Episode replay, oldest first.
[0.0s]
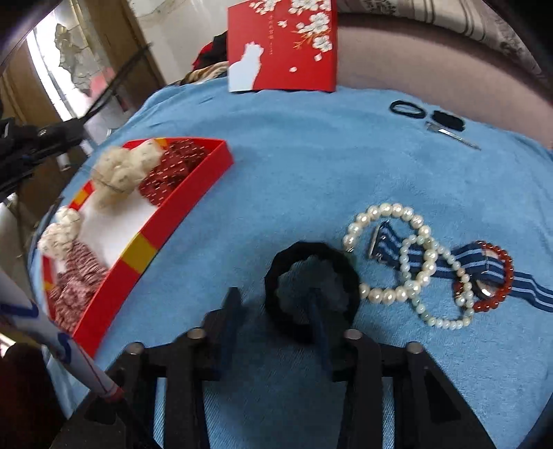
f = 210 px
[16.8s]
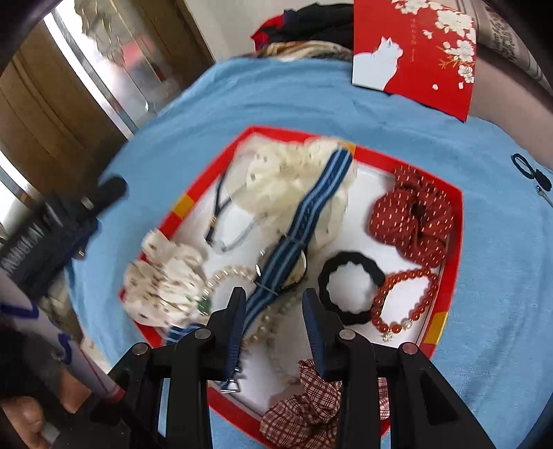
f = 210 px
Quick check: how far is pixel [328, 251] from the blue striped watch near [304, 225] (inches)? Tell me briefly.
Estimated: 1.2 inches.
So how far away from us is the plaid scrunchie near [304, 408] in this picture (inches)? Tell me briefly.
Roughly 4.0 inches.
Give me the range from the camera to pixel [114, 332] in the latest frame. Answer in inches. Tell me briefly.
Looks like 7.4 inches.
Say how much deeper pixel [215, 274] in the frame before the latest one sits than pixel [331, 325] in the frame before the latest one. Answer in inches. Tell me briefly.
It's 2.2 inches deeper.
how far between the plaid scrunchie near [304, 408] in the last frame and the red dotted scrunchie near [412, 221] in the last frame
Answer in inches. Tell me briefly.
approx 6.1 inches
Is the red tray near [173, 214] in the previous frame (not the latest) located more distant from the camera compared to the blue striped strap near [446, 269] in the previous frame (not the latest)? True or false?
true
